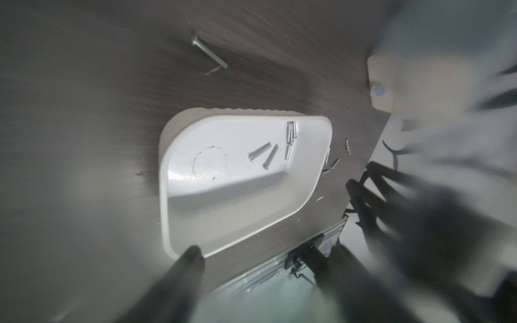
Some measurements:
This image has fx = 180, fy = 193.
To be level with the screw at 270,158, the gripper must still advance 21.3 centimeters.
The screw at 270,158 is positioned to the gripper's right.
